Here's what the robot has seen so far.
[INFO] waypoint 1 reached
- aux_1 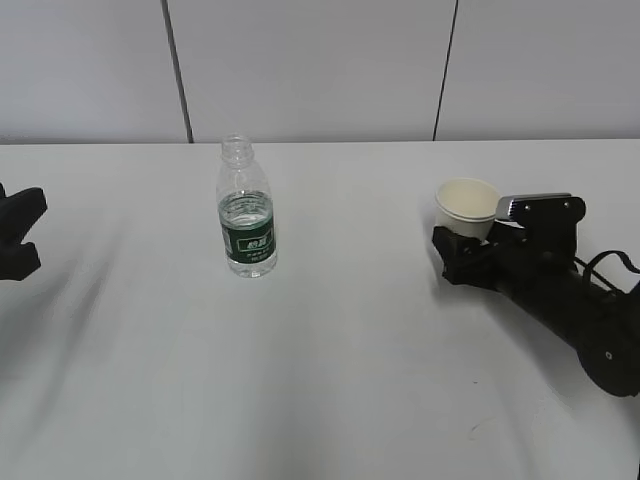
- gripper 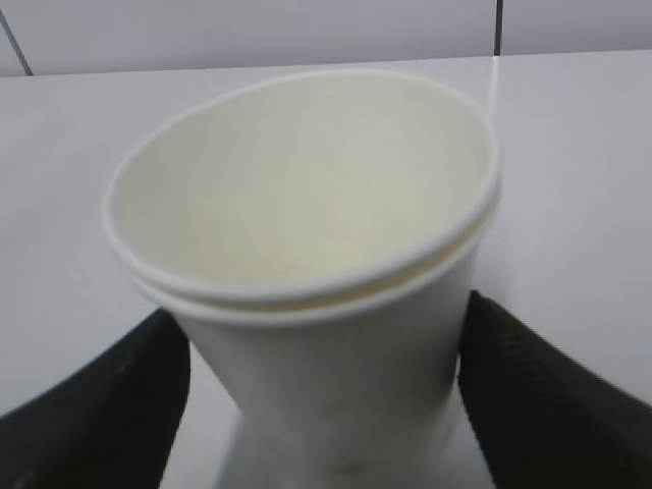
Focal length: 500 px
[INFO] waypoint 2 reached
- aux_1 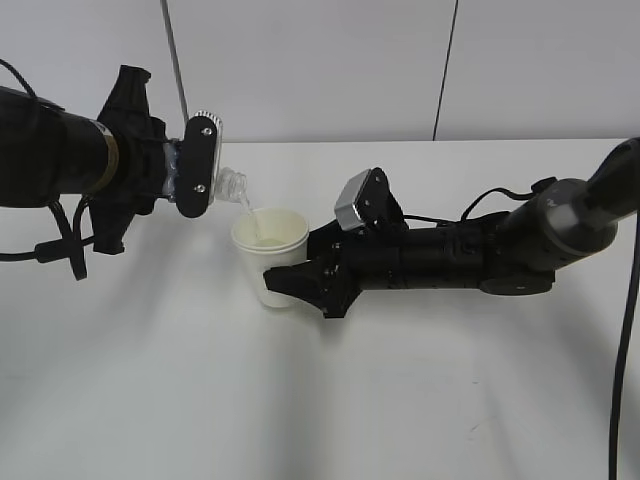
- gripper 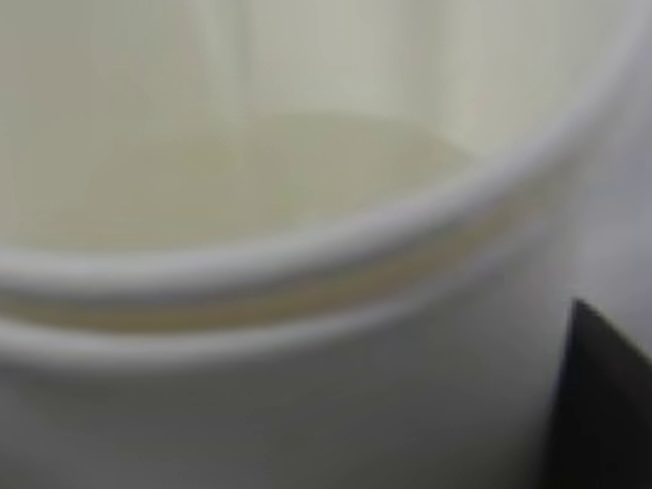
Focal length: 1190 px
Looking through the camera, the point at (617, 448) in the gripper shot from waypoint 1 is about six centimetres away.
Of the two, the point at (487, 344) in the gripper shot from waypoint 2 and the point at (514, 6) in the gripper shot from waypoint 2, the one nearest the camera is the point at (487, 344) in the gripper shot from waypoint 2.
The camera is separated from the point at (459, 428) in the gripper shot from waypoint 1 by fourteen centimetres.
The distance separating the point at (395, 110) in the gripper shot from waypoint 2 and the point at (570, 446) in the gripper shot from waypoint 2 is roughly five centimetres.
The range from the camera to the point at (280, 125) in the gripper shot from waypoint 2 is fifteen centimetres.
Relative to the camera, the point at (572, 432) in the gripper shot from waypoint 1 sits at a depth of seven centimetres.
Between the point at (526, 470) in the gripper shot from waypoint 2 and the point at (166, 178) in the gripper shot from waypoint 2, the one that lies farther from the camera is the point at (166, 178) in the gripper shot from waypoint 2.
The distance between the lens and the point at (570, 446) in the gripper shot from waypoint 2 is ten centimetres.
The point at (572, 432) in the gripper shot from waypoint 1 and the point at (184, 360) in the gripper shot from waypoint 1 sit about eight centimetres from each other.
